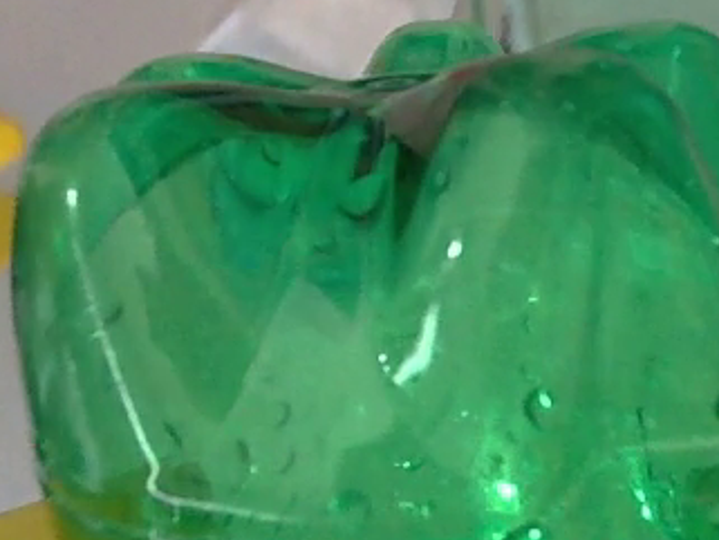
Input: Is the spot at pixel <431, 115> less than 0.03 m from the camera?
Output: No
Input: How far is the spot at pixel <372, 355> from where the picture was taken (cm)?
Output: Approximately 6 cm.
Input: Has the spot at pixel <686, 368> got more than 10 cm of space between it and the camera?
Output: No
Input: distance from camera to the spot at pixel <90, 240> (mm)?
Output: 63 mm.
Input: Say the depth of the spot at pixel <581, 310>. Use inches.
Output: The spot at pixel <581, 310> sits about 2 in away.
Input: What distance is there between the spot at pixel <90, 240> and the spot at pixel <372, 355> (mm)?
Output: I get 21 mm.
